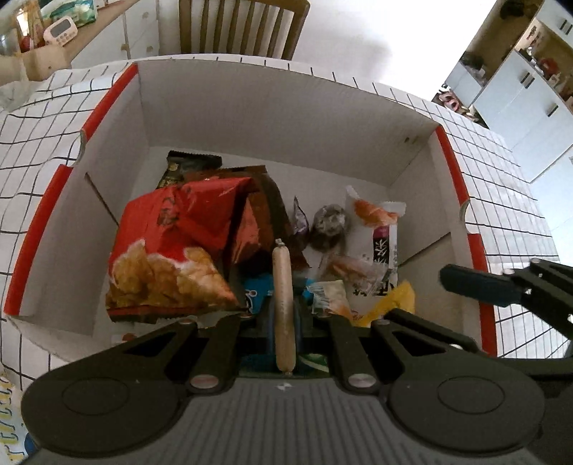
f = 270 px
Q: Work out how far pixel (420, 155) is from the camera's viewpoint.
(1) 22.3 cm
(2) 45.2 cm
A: (1)
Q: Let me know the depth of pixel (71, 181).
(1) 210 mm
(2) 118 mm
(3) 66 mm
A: (2)
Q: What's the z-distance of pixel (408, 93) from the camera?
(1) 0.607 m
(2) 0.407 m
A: (2)
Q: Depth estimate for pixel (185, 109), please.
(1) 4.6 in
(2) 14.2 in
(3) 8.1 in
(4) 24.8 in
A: (3)
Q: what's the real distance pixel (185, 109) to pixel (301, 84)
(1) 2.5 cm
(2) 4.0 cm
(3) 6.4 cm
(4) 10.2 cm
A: (4)
